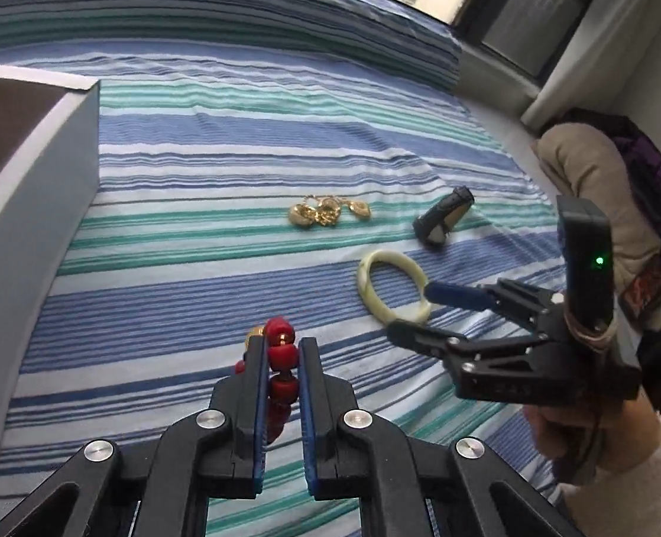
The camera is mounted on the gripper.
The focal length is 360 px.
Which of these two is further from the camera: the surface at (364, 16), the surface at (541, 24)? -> The surface at (541, 24).
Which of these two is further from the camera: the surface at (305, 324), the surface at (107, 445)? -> The surface at (305, 324).
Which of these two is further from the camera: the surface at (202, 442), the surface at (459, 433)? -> The surface at (459, 433).
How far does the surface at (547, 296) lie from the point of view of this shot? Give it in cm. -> 25.1cm.
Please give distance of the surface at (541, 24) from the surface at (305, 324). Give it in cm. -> 141.7cm.
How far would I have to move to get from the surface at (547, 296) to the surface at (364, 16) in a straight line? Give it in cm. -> 58.3cm.
